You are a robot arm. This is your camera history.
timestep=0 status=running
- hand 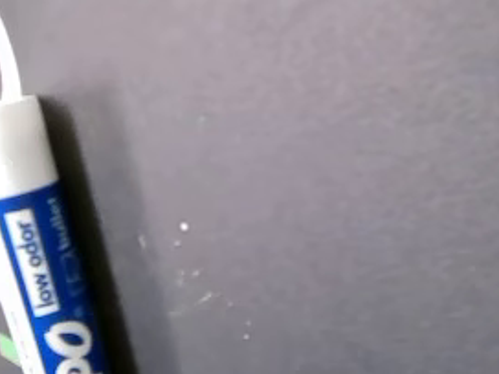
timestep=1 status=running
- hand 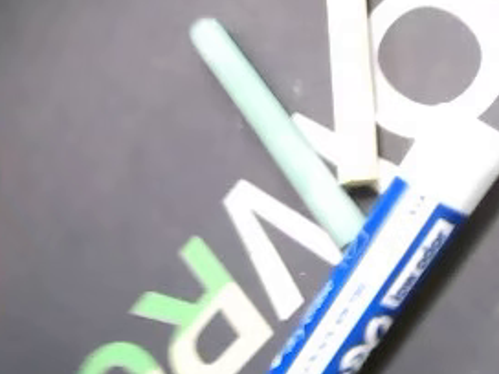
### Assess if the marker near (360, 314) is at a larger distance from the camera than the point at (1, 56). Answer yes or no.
No

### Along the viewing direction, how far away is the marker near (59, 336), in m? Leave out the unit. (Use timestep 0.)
0.126

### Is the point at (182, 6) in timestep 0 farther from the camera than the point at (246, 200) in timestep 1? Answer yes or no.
No

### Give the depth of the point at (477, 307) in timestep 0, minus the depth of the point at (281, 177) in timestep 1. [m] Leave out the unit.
-0.093

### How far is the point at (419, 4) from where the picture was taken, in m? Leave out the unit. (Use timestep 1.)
0.158

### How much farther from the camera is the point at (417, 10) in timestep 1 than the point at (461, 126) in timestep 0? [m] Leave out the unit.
0.083

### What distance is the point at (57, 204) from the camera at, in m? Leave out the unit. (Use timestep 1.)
0.220

